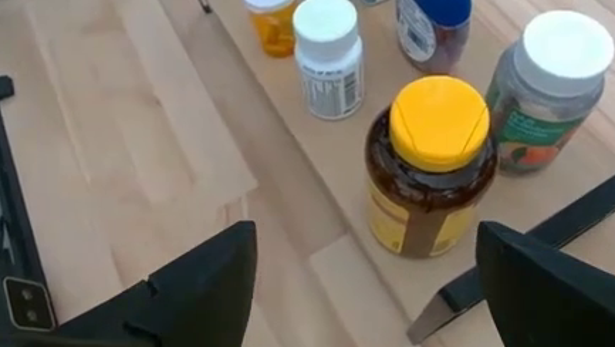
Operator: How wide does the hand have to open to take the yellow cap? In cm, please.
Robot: Around 4.6 cm.
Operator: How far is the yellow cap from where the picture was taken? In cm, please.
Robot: Around 21.6 cm.
